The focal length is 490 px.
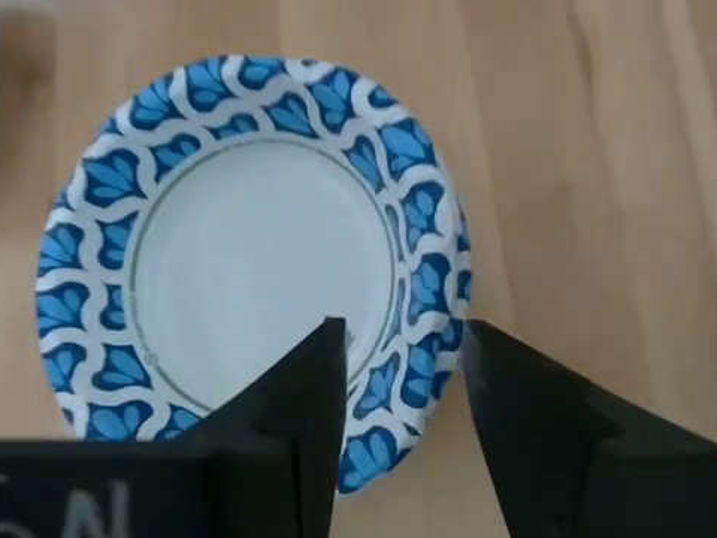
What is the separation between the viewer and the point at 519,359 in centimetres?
8.6

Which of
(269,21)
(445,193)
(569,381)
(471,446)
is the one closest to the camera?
(569,381)

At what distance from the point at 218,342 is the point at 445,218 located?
117 mm

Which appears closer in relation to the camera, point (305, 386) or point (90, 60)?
point (305, 386)

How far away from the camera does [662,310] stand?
0.644 feet

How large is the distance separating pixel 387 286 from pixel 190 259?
0.092 meters

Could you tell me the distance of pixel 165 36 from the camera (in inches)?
10.62

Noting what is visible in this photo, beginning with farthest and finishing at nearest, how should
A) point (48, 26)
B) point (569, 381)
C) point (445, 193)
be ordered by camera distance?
point (48, 26) → point (445, 193) → point (569, 381)

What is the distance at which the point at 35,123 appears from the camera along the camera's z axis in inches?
10.93

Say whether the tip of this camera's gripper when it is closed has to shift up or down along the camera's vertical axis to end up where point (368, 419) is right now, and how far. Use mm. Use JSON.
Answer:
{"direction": "down", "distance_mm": 33}

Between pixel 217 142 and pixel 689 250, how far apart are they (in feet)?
0.669

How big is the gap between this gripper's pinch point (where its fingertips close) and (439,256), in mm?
62

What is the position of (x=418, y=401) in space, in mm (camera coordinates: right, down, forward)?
(20, 43, 160)

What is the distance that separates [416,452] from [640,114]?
6.84 inches

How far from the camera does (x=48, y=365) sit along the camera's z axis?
0.643ft

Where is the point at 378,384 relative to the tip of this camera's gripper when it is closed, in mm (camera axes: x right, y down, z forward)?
(-1, 24, 67)

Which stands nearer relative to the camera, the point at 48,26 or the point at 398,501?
the point at 398,501

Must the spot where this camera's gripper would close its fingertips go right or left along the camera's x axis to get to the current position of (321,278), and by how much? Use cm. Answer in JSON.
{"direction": "left", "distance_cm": 2.4}

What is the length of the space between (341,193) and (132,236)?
9.9 centimetres

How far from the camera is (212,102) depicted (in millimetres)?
202

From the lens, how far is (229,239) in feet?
0.727

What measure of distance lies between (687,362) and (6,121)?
0.371m

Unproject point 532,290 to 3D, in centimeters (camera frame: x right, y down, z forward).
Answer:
(7.3, 0.9, 20.7)

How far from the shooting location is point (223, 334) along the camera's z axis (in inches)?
8.55

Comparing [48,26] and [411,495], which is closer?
[411,495]

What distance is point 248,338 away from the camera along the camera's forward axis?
215 mm

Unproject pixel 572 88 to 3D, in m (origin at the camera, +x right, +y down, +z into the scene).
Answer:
(0.096, -0.081, 0.219)
